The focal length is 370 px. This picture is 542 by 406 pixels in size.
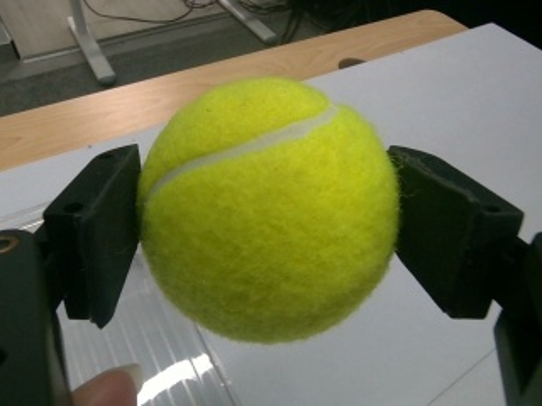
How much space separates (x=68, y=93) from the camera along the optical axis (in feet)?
4.502

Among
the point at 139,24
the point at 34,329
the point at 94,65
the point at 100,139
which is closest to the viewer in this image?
the point at 34,329

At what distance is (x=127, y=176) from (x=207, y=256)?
0.033 metres

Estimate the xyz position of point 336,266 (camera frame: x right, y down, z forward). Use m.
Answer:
(0.014, 0.014, 0.081)

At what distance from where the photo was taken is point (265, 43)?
178.5 cm

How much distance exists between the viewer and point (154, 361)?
0.706 ft

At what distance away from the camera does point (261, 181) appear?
7.6 centimetres

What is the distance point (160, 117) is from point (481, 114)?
1.159ft

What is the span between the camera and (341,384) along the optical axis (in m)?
0.226

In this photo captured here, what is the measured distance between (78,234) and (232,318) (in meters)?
0.038

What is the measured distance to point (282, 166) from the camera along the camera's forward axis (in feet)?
0.250

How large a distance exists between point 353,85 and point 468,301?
14.72 inches

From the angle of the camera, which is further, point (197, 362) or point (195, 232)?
point (197, 362)

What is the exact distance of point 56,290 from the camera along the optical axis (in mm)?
74

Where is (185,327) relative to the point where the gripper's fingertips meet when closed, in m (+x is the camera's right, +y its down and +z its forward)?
(-0.050, 0.084, 0.123)

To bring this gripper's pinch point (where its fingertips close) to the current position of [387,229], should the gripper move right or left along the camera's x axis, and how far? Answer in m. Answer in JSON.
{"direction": "right", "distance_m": 0.032}

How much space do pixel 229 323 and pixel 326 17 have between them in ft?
7.220

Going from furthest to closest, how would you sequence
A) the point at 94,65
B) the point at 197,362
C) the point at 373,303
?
the point at 94,65 → the point at 373,303 → the point at 197,362

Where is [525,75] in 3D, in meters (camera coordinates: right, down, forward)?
(0.324, -0.164, 0.497)

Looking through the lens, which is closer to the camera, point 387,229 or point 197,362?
point 387,229

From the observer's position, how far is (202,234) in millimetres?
78

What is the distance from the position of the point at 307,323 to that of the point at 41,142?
0.352 meters

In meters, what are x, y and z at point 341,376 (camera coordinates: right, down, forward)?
(0.043, 0.106, 0.229)

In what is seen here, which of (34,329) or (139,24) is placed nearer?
(34,329)

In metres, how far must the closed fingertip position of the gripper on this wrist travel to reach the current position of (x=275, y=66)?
0.402

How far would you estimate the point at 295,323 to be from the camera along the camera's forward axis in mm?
85

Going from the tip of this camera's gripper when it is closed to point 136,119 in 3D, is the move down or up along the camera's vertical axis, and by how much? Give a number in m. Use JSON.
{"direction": "up", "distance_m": 0.084}
